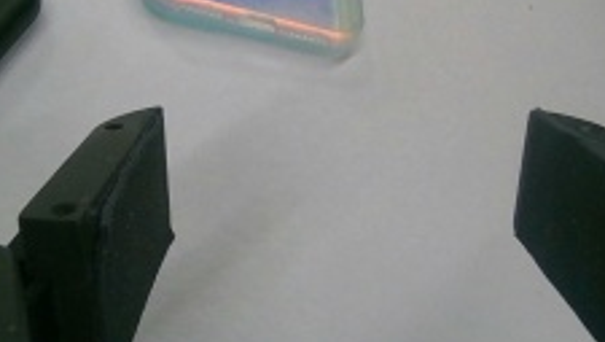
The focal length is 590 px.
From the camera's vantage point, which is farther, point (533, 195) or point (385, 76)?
point (385, 76)

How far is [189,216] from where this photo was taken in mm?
152

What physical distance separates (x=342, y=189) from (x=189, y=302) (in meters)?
0.056

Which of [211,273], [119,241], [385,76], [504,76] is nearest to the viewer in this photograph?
[119,241]

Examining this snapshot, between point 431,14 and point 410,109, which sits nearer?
point 410,109

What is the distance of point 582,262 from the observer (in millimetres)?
90

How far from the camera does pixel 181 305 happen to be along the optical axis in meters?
0.142

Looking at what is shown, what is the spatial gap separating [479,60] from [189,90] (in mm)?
115

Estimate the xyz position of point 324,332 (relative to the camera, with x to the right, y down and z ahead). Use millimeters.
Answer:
(5, 41, 152)

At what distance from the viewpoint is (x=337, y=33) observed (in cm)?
20.0

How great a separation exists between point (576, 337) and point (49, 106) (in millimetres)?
167

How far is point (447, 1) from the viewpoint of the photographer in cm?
23.0

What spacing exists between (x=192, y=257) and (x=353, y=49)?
0.094m

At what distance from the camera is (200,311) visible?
0.469 ft

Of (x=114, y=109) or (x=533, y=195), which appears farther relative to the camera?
(x=114, y=109)

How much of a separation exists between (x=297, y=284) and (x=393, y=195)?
4.4 cm

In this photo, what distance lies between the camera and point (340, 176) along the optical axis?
0.175 metres

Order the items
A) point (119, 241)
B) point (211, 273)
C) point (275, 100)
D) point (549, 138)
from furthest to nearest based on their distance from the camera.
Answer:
1. point (275, 100)
2. point (211, 273)
3. point (549, 138)
4. point (119, 241)

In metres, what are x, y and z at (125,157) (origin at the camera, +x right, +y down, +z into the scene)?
(-0.025, -0.002, 0.082)

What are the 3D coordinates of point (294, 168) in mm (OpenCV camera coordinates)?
(-2, -1, 170)

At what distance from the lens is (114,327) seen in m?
0.076

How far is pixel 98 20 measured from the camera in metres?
0.168

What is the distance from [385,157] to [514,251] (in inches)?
1.99
